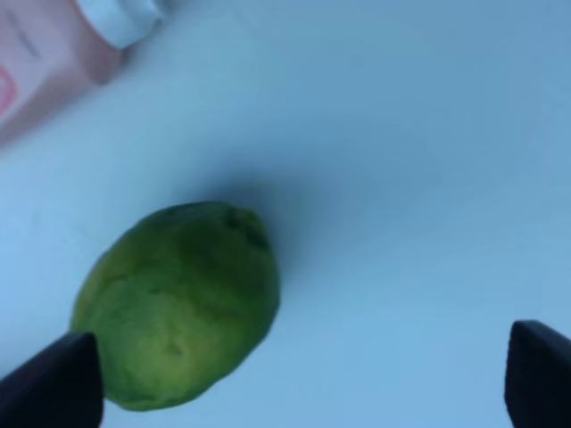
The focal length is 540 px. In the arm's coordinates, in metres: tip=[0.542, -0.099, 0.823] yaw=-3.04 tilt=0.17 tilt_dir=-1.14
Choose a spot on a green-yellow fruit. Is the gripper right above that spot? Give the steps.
Green-yellow fruit: at (177, 303)
Where the gripper would land: (308, 235)
Error right in the picture ≈ -0.036 m
Error up in the picture ≈ 0.000 m
Picture right, in the arm's axes = (cos(yaw), sin(yaw)) = (cos(-3.04), sin(-3.04)) = (-0.995, -0.101)
Picture up, in the arm's axes = (-sin(yaw), cos(yaw)) = (0.101, -0.995)
Move = error right × picture right + error up × picture up = -0.036 × (-0.995, -0.101) + 0.000 × (0.101, -0.995) = (0.036, 0.004) m
Target = tip + move = (0.542, -0.099) + (0.036, 0.004) = (0.578, -0.095) m
Length of the move = √(0.036² + 0.004²) = 0.036 m
Lined up (within 0.02 m)? 0.036 ≥ 0.02, so no
